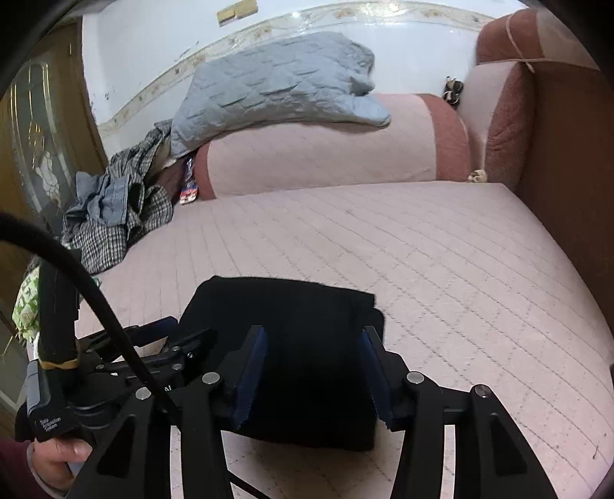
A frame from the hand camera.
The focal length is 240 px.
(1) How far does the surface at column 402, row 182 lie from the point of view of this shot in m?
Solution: Approximately 0.481 metres.
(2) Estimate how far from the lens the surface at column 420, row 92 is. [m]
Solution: Approximately 0.550 metres.
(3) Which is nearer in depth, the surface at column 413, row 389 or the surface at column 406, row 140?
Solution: The surface at column 413, row 389.
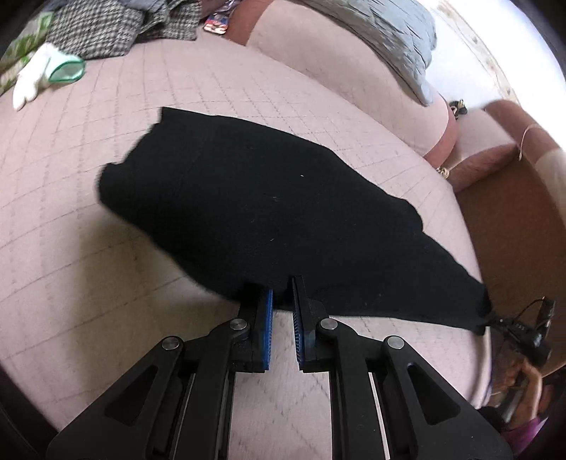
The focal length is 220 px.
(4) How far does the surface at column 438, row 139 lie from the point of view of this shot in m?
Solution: Approximately 0.500 metres.
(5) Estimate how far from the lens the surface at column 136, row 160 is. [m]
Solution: Approximately 0.102 metres.
